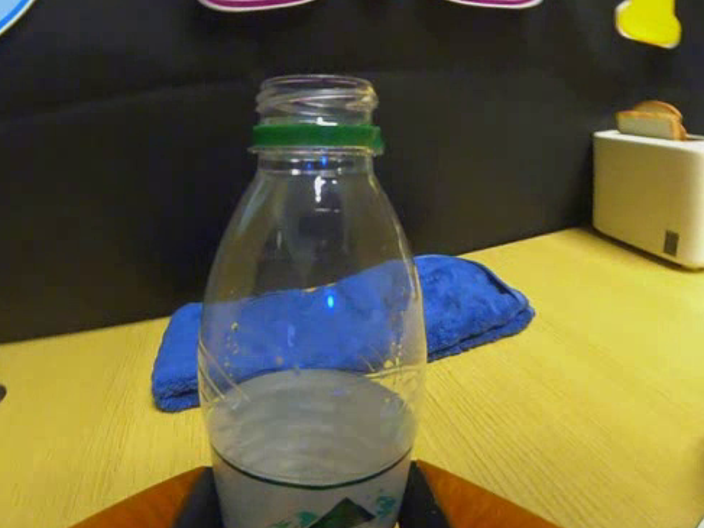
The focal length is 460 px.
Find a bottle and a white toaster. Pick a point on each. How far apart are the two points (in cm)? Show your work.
Bottle: at (314, 318), depth ≈ 9.6 cm
White toaster: at (667, 181), depth ≈ 41.7 cm
Gap in the image plane ≈ 43.8 cm
Depth gap = 41.7 − 9.6 = 32.1 cm
Straight-line distance = √(gap in the image plane² + depth gap²) = √(43.8² + 32.1²) = 54.3 cm
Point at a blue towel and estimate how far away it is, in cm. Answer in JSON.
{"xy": [480, 311], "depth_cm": 37.2}
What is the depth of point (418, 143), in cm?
45.7
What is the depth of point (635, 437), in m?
0.221
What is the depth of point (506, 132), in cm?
47.6
